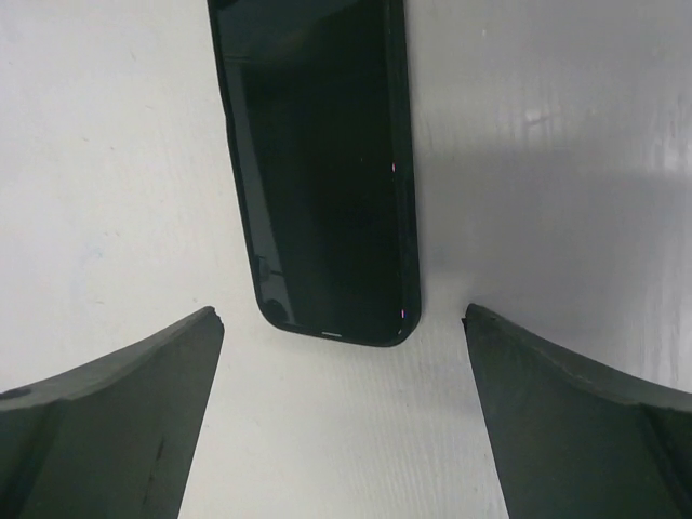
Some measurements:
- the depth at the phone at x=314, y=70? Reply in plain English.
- Estimated at 147 millimetres.
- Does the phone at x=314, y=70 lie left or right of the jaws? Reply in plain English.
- I'm going with left.
